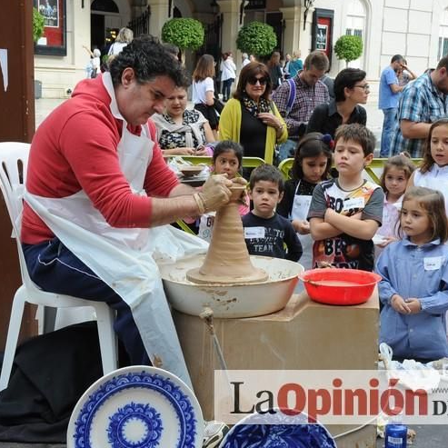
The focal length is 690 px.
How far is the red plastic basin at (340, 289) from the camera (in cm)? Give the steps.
Edge pixels: (300, 276), (379, 281)
Actual size ≈ 30.3 cm
Apparent size = √((379 - 300)² + (281 - 276)²) = 79 px
Depth = focal length · actual size / apparent size = 690 · 30.3 / 79 = 264.6 cm
